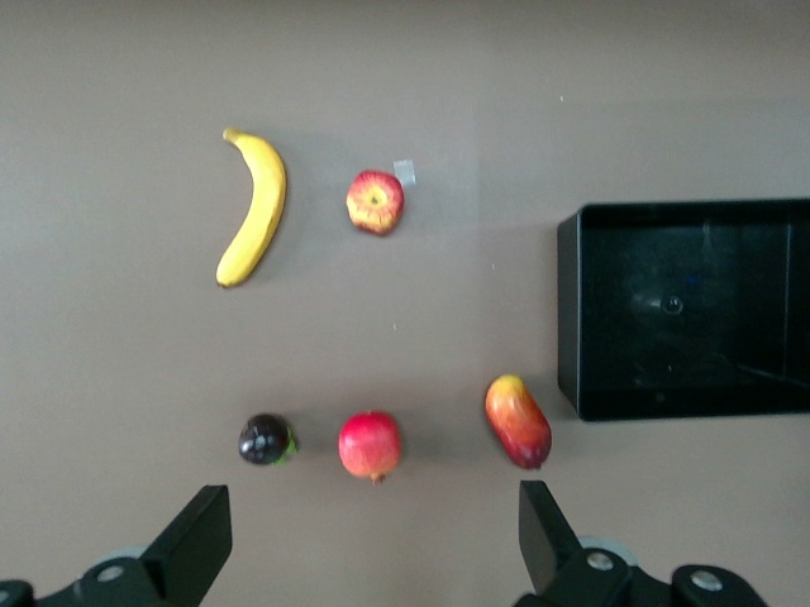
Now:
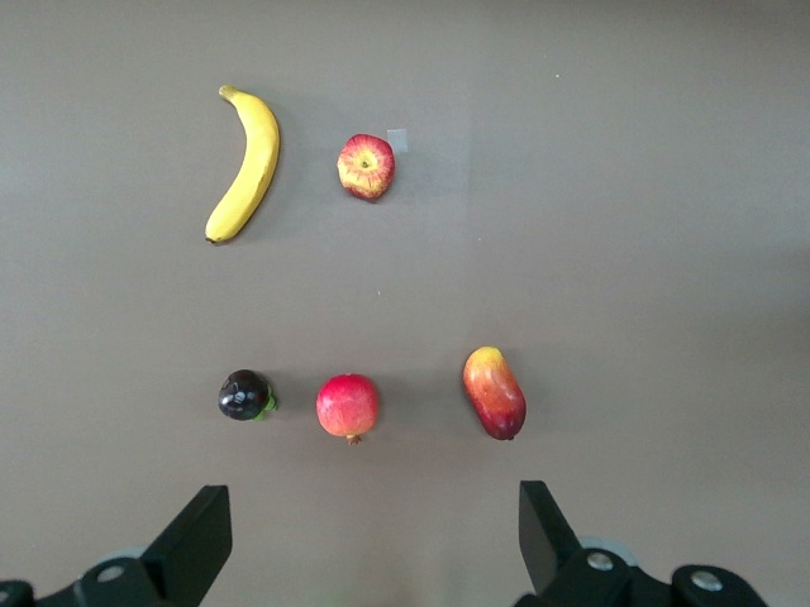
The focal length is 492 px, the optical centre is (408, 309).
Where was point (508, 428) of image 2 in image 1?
[534, 457]
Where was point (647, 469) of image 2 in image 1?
[678, 490]
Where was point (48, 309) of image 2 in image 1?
[62, 363]
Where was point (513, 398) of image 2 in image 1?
[538, 428]
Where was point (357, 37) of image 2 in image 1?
[358, 73]
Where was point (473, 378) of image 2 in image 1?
[496, 408]
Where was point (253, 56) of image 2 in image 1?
[255, 98]
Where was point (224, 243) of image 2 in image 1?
[235, 286]
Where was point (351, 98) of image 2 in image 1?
[355, 133]
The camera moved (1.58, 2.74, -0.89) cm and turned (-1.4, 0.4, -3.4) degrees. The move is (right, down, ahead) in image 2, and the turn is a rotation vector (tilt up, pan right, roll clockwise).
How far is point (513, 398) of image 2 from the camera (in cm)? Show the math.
Match in image 1: (538, 428)
Lens distortion: small
Without the rotation = (538, 428) rotated by (1.4, -0.4, 3.4) degrees = (527, 422)
Shift in y = 422 − 398 = 24 px
Pixels from centre = 422 − 309 = 113 px
Depth = (focal length × move down − pixels from centre × move ahead) / shift = (492 × 2.74 − 113 × (-0.89)) / 24 = (1348.08 − (-100.57)) / 24 = 1448.65 / 24 = 60.4 cm
